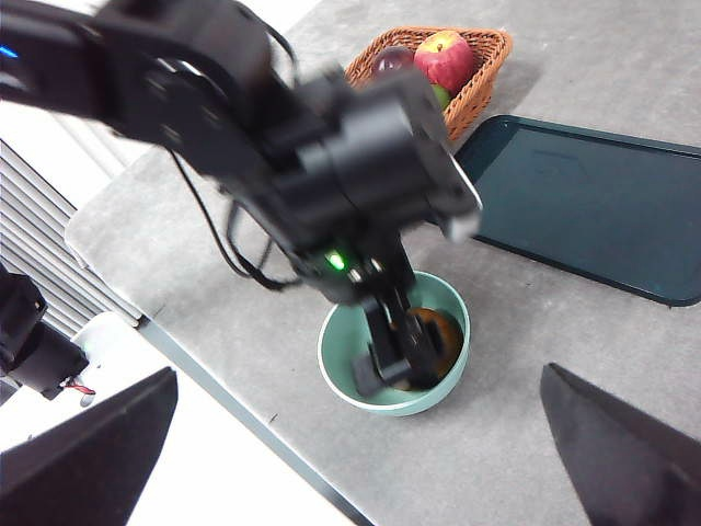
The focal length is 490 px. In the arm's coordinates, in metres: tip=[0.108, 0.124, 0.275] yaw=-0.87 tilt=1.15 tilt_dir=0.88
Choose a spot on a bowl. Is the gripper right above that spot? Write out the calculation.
Bowl: pixel (447, 380)
Spot straight below the gripper: below the picture
Offset right in the picture ≈ -0.016 m
Offset up in the picture ≈ 0.111 m
Picture right, in the arm's axes = (cos(yaw), sin(yaw)) = (cos(-0.87), sin(-0.87)) = (0.645, -0.764)
Picture up, in the arm's axes = (-sin(yaw), cos(yaw)) = (0.764, 0.645)
Move = offset right * picture right + offset up * picture up = -0.016 * (0.645, -0.764) + 0.111 * (0.764, 0.645) = (0.074, 0.084) m
New position = tip + move = (0.108, 0.124) + (0.074, 0.084) = (0.182, 0.208) m
Length of the move = sqrt(0.074^2 + 0.084^2) = 0.112 m
Lined up (within 0.02 m)? 0.112 >= 0.02, so no
